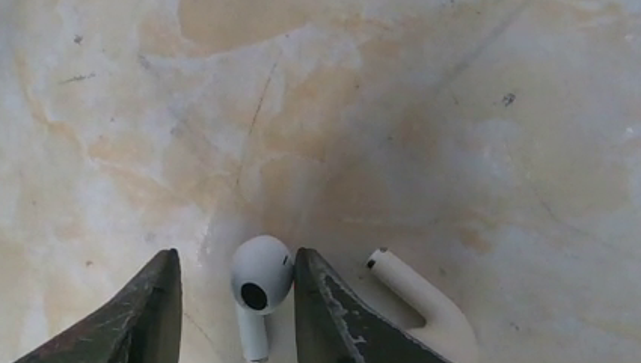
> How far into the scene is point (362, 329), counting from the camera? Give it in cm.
Looks like 9.8 cm.
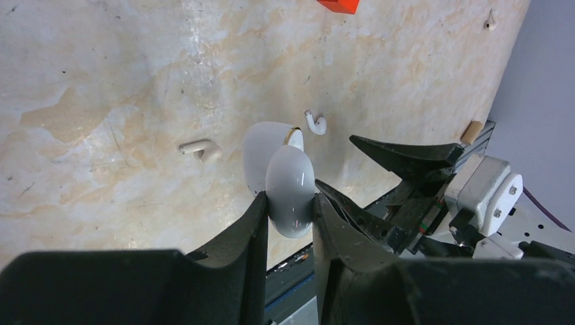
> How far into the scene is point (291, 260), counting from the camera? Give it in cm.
Looks like 39.2 cm.
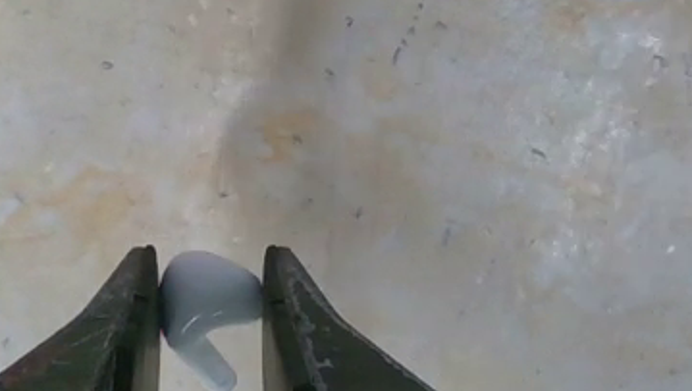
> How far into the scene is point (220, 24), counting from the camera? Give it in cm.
Looks like 17.1 cm.
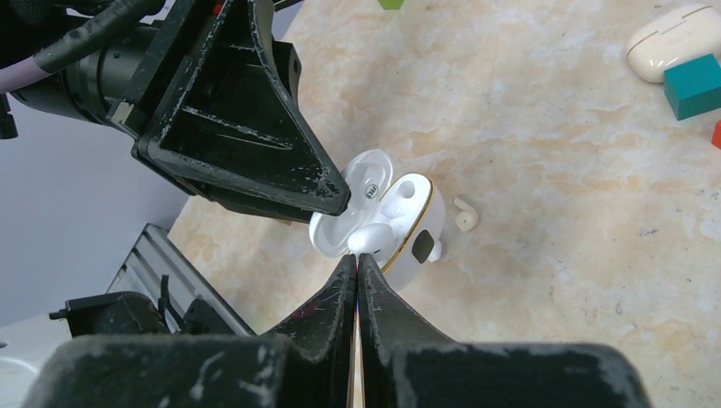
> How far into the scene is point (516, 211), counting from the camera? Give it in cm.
Looks like 29.5 cm.
